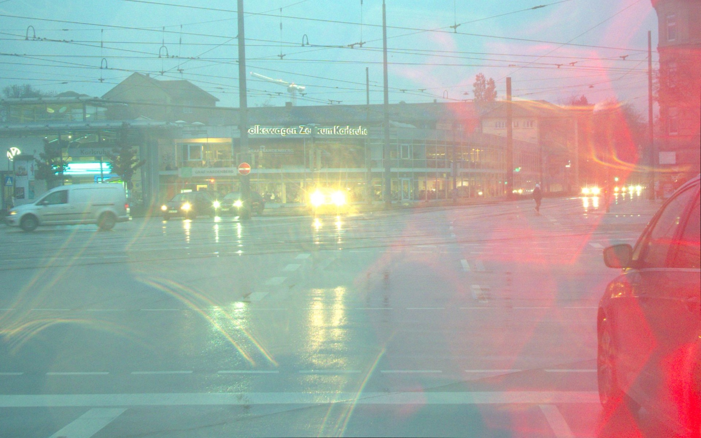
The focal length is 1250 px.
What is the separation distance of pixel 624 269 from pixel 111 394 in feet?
13.0

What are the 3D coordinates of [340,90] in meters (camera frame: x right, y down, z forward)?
(-0.39, -5.96, 60.44)

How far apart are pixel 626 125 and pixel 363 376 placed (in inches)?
190

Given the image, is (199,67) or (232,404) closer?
(232,404)

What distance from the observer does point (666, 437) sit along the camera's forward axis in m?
5.17

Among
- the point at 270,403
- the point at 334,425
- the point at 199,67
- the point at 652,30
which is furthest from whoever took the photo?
the point at 199,67

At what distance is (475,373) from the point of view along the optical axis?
1081 centimetres

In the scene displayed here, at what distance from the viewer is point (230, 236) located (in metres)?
60.5

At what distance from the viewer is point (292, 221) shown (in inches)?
2391

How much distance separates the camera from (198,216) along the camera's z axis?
60.4 m

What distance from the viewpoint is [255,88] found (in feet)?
198

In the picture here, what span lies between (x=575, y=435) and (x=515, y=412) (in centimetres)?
98

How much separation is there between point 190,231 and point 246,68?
830cm

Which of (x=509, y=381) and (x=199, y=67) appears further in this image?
(x=199, y=67)

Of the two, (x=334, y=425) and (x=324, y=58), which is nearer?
(x=334, y=425)

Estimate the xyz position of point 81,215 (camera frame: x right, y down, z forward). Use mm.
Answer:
(-10429, 33, 49000)

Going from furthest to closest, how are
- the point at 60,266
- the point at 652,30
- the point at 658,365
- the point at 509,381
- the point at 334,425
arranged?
the point at 60,266, the point at 652,30, the point at 509,381, the point at 334,425, the point at 658,365

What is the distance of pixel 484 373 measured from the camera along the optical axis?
10.8 metres

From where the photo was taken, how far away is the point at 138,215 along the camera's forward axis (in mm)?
49751

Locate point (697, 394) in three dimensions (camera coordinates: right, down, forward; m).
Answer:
(1.42, 0.73, 5.09)

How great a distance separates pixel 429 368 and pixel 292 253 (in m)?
50.0

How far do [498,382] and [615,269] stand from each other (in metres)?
2.64

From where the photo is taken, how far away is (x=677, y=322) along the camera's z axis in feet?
16.8
